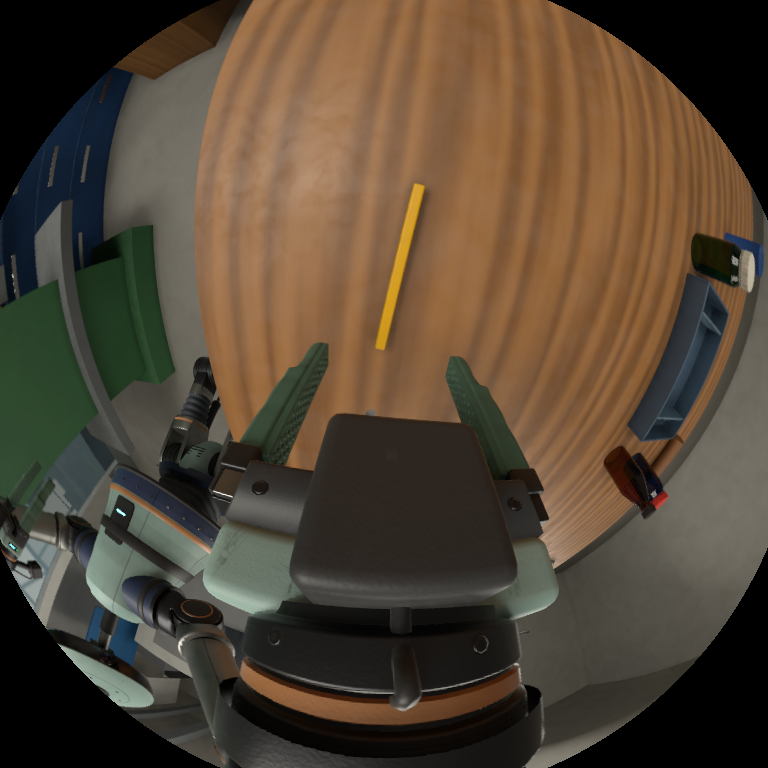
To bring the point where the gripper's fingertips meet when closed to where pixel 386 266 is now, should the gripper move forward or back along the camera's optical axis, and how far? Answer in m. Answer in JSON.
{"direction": "forward", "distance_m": 0.042}

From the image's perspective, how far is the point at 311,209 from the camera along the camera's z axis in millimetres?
181

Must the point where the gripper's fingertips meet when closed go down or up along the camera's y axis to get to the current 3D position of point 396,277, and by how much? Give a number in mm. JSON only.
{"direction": "up", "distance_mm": 77}

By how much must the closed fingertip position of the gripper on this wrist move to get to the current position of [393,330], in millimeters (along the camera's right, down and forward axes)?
(6, -36, 75)

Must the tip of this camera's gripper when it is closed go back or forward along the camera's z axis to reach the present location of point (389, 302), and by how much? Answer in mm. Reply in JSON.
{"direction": "forward", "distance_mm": 50}

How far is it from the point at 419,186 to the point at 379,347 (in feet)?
0.507

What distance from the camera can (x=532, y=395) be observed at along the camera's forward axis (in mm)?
278

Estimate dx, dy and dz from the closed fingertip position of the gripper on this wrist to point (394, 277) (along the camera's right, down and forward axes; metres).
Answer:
(0.006, -0.077, 0.038)

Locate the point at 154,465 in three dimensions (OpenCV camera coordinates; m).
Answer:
(-2.789, 0.990, 2.037)

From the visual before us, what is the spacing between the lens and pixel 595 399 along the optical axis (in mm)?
280

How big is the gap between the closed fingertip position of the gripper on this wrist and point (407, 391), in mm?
117

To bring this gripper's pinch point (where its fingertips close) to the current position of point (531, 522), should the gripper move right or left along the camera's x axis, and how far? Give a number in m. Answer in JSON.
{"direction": "right", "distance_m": 0.036}

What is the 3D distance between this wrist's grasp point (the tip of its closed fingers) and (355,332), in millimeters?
90

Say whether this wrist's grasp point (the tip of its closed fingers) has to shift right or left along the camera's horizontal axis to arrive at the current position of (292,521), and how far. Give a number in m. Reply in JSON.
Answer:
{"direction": "left", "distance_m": 0.024}

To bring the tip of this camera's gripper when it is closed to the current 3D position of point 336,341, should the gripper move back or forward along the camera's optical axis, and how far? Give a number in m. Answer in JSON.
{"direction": "forward", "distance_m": 0.082}

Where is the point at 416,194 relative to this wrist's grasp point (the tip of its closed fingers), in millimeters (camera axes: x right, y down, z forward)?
(24, -141, -2)

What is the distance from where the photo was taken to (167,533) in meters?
0.306

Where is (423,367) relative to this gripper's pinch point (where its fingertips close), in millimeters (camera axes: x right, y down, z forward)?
(39, -1, 95)
